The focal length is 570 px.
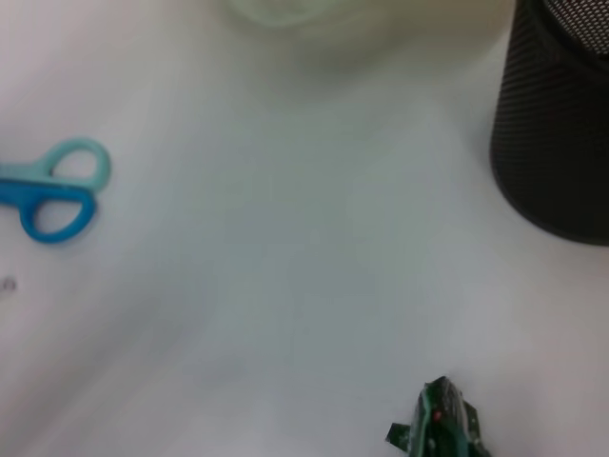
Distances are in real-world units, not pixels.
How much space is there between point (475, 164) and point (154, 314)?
14.8 cm

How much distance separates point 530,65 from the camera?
15.5 cm

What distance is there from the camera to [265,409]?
0.22 m

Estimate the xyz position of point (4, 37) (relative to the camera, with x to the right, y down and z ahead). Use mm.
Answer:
(-167, -105, 317)

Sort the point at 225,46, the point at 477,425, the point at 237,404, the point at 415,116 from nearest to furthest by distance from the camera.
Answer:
1. the point at 477,425
2. the point at 237,404
3. the point at 415,116
4. the point at 225,46

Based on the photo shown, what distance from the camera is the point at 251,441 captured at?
0.713 ft

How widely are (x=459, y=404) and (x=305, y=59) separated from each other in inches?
6.71

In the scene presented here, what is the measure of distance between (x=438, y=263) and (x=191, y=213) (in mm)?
109

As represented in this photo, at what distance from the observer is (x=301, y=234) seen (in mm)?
243

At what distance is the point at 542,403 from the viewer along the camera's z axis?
204mm

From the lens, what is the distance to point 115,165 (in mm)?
273

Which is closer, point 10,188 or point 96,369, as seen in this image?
point 96,369

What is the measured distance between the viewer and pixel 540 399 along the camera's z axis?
0.20 metres

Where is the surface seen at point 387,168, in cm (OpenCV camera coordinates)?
(3.3, -2.7, 24.7)

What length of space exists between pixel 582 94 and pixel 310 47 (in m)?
0.16

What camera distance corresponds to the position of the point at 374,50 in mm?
269

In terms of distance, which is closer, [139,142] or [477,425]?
[477,425]

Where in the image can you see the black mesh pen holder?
[561, 124]
